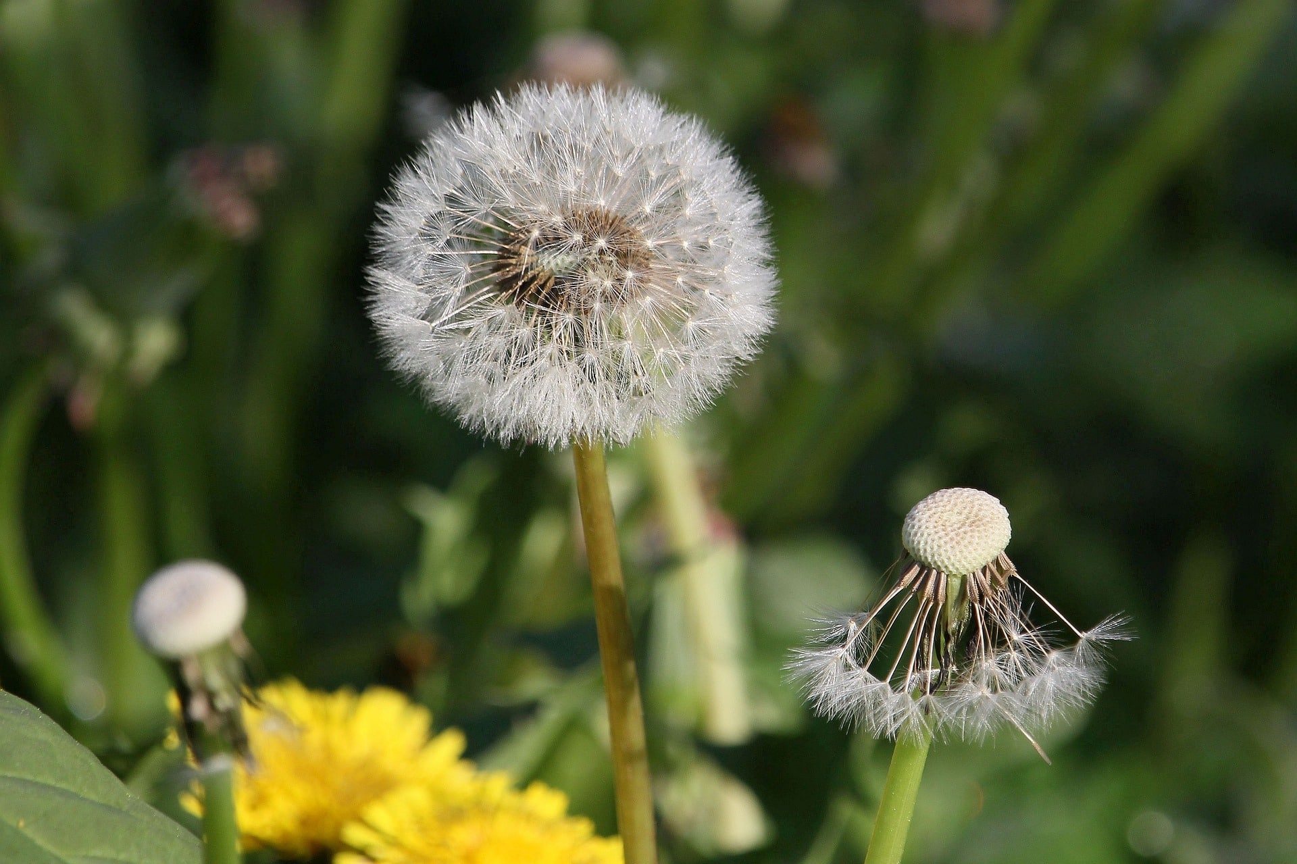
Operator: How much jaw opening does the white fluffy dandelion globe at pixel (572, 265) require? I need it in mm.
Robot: 44
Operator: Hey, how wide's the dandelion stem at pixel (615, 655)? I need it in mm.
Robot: 4
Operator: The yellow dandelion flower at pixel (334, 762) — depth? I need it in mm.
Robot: 235
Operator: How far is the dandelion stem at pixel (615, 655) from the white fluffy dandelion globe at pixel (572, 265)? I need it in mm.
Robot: 42
